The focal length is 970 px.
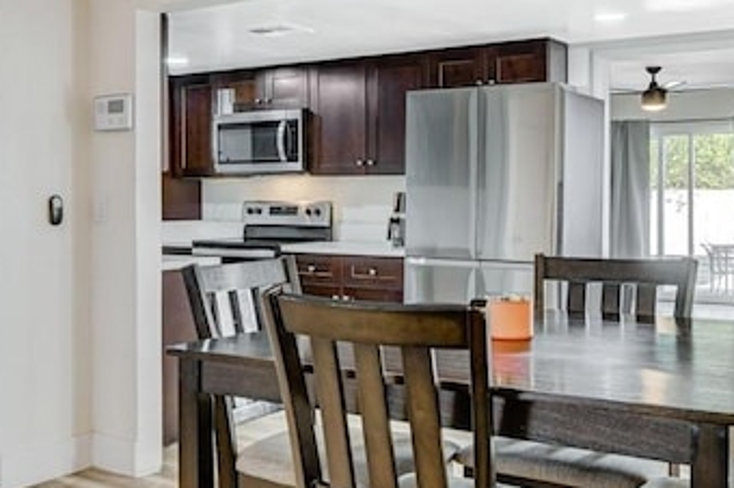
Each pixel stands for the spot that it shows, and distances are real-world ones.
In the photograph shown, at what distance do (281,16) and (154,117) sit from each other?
4.06 ft

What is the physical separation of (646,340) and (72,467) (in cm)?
269

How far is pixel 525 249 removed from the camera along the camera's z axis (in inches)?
210

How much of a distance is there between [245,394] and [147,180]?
2209 millimetres

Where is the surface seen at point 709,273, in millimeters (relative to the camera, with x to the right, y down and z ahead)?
(3353, 277, 9870)

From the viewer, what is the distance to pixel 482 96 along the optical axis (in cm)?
544

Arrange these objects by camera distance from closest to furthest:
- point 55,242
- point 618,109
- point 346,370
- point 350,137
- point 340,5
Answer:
point 346,370
point 55,242
point 340,5
point 350,137
point 618,109

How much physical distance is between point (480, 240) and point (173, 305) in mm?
1813

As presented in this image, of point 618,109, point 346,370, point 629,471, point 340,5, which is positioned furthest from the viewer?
point 618,109

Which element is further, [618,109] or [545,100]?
[618,109]

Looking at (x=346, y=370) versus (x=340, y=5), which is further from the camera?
(x=340, y=5)

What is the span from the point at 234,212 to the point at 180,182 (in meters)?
0.49

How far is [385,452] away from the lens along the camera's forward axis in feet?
5.60

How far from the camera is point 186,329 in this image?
4.60 meters

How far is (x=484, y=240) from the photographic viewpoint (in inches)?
213

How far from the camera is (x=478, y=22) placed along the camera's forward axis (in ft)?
17.5

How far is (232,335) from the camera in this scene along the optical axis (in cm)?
240

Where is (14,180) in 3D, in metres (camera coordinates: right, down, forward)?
(-1.43, -0.26, 3.83)

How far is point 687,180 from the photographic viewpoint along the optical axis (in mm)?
9954

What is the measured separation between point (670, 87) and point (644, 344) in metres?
7.03

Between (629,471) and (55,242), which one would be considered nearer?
(629,471)

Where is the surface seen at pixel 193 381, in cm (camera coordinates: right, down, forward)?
(-38, 30, 212)

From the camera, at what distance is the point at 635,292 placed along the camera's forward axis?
113 inches
